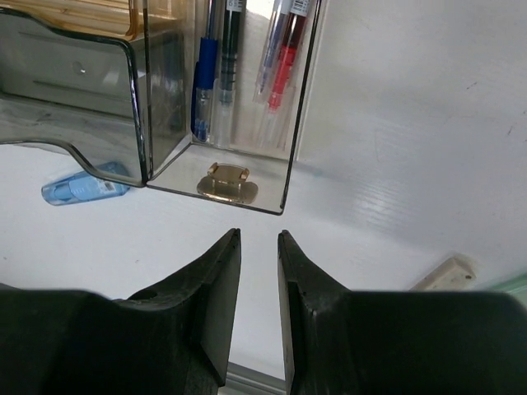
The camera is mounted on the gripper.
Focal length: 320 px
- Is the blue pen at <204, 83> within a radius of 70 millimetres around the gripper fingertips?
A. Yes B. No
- B
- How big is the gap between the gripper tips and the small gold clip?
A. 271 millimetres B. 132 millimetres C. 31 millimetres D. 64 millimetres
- D
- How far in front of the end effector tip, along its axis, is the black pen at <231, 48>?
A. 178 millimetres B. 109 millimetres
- B
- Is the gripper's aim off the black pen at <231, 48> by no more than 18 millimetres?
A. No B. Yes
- A
